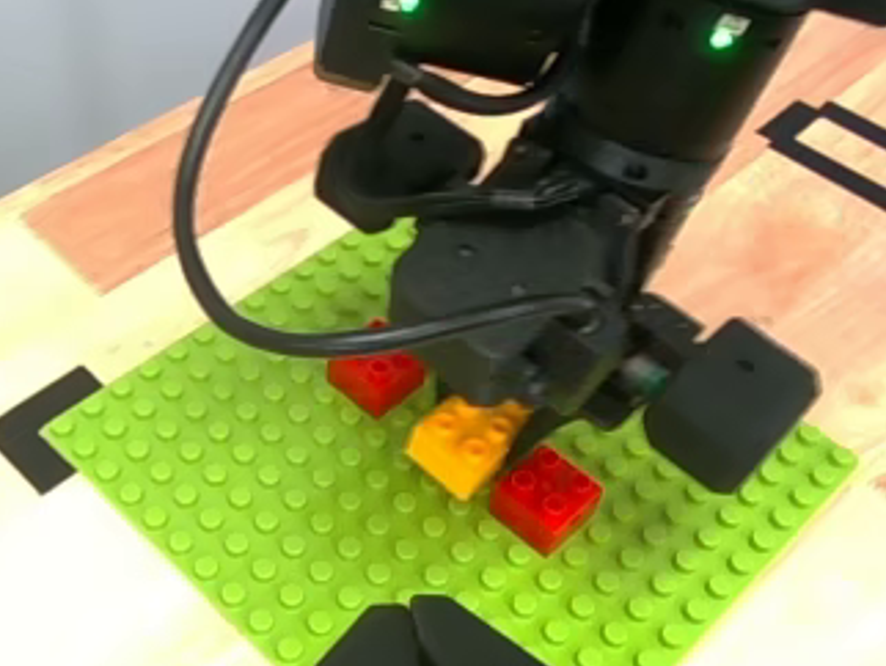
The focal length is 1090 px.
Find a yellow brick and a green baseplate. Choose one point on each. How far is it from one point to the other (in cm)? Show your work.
Yellow brick: at (463, 441), depth ≈ 43.3 cm
Green baseplate: at (287, 502), depth ≈ 44.6 cm
Difference across the image ≈ 7.5 cm
Depth difference = 44.6 − 43.3 = 1.3 cm
Straight-line distance = √(difference across the image² + depth difference²) = √(7.5² + 1.3²) = 7.6 cm
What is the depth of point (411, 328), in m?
0.314
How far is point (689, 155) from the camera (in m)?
0.323
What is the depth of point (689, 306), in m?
0.530
